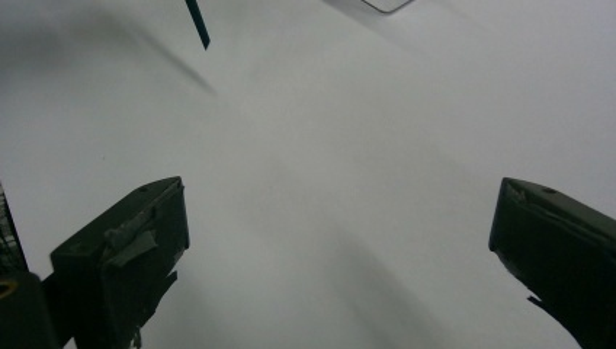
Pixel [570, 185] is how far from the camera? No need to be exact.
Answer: 17 centimeters
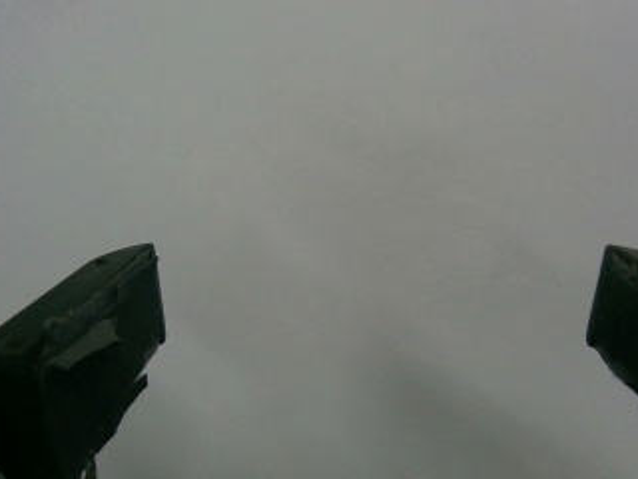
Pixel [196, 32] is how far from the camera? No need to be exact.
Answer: 24 centimeters
